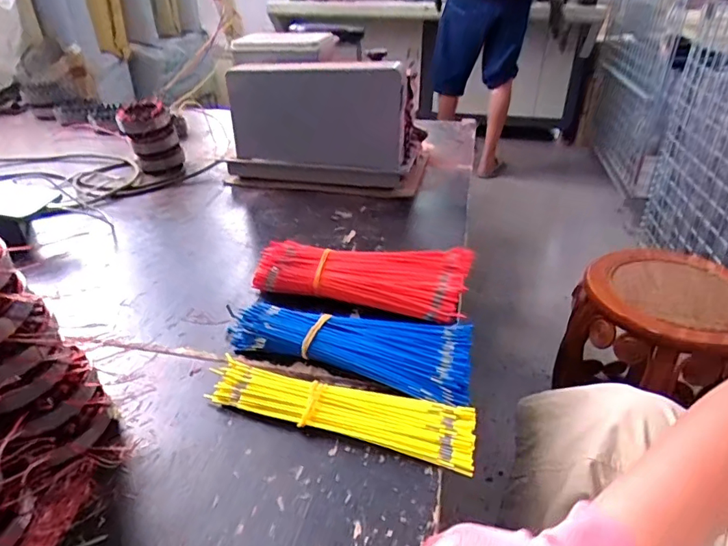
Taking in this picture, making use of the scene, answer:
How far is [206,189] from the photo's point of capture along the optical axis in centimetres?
91.2

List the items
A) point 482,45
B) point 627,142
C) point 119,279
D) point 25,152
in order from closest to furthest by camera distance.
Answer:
point 119,279, point 25,152, point 627,142, point 482,45

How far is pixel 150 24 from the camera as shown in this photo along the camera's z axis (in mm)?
2183

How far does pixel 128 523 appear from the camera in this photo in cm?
37.0

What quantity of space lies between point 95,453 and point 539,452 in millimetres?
427

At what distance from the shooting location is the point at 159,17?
7.421ft

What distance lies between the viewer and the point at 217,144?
1114 millimetres

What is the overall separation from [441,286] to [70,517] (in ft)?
1.288

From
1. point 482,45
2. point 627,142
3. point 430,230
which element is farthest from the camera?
point 482,45

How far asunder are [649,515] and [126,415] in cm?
41.2

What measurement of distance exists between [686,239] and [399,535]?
4.047ft

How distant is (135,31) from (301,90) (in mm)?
1645

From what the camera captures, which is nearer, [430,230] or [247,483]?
[247,483]

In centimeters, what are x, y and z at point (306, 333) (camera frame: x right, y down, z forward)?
(-5.7, 6.1, 50.3)

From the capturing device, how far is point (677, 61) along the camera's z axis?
1.565 meters

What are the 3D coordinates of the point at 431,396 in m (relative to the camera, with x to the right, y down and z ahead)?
(0.061, 0.112, 0.453)

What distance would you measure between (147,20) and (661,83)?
2.037 m

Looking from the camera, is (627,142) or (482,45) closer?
(627,142)

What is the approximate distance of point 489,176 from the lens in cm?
228.4

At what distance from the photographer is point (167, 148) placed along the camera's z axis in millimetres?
954

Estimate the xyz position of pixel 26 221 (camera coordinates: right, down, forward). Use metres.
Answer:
(-0.488, -0.074, 0.727)

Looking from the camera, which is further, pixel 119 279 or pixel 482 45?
pixel 482 45

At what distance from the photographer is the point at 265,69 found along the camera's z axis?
0.822m
